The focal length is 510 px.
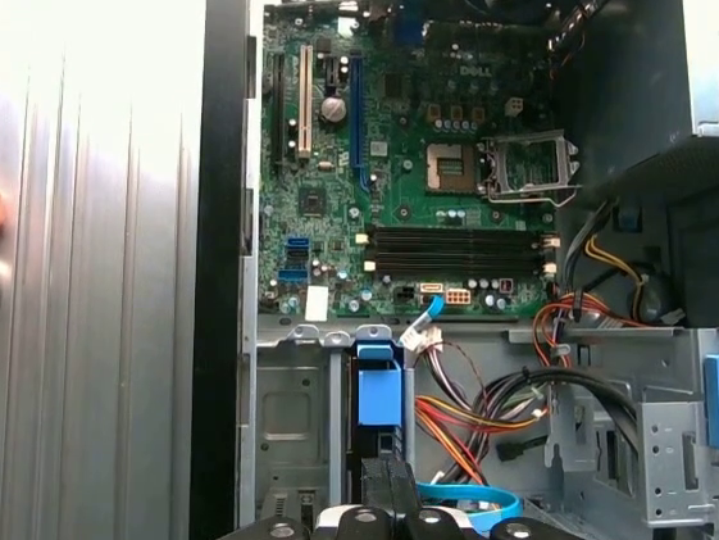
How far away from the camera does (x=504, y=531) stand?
10.4 cm

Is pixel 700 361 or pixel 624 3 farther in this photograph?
pixel 624 3

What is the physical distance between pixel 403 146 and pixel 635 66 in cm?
16.7

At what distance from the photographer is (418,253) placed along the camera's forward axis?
393 millimetres

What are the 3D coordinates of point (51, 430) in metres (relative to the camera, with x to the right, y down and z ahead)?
(-0.231, 0.120, 0.373)

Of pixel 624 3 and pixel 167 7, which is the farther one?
pixel 167 7

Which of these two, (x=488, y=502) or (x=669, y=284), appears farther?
(x=669, y=284)

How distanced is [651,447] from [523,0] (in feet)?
0.98

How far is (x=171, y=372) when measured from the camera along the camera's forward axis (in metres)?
0.39

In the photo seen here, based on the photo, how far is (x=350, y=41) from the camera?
416 mm

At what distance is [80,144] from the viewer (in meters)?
0.40

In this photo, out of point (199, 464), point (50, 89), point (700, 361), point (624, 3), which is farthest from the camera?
point (50, 89)

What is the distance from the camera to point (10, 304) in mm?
381

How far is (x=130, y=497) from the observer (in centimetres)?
37.3

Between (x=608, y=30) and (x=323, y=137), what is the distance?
217mm

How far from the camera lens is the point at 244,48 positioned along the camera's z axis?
0.24 m

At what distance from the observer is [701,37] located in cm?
28.4

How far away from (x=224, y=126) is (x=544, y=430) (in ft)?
1.08

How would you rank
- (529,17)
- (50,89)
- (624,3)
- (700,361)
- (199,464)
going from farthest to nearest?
(50,89) > (529,17) > (624,3) > (700,361) > (199,464)

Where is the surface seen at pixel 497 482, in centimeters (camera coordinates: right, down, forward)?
(11.0, 16.9, 39.6)

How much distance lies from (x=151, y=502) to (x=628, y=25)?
474mm

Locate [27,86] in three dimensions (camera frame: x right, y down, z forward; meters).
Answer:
(-0.265, -0.146, 0.404)

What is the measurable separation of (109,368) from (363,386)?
24.0 cm
